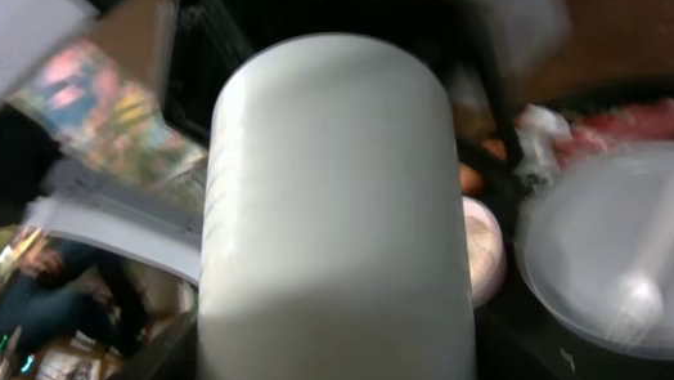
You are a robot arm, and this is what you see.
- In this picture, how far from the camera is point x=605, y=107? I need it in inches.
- Somewhere near 17.8 in.
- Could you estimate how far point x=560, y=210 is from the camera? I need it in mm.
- The depth is 427 mm.
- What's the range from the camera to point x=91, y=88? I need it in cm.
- I'd say 209.6 cm.
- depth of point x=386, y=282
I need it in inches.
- About 3.0 in.
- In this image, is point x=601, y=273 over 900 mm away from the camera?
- No
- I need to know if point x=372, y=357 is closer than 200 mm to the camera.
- Yes
